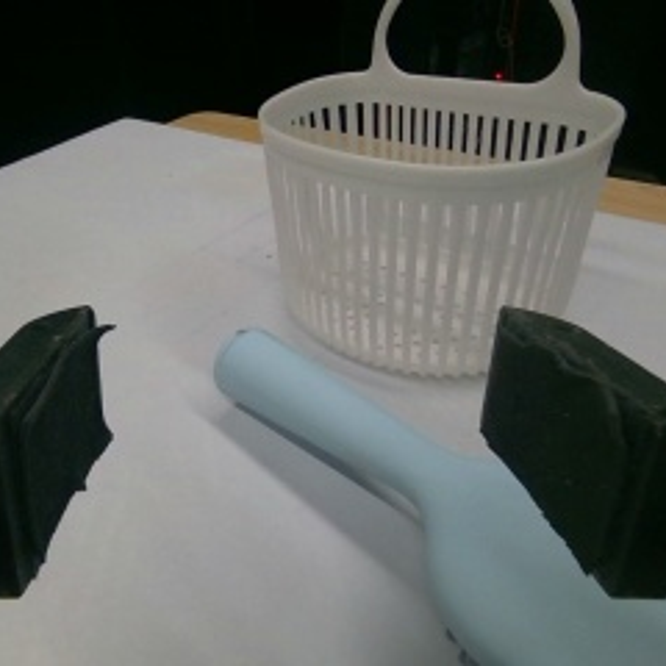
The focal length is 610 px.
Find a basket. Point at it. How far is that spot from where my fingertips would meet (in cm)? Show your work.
Where the fingertips would meet: pixel (293, 367), depth ≈ 11.2 cm
Basket: pixel (437, 173), depth ≈ 18.3 cm
Ahead = object depth − fingertip depth = 18.3 − 11.2 = 7.1 cm
Right of the fingertips ≈ 4.9 cm
Down from the fingertips ≈ -5.5 cm
Total distance = √(ahead² + right² + down²) = √(7.1² + 4.9² + (-5.5)²) = 10.2 cm
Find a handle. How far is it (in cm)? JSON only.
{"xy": [567, 73], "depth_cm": 21.9}
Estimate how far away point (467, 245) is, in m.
0.197
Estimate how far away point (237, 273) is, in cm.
33.1
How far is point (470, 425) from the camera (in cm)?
22.1
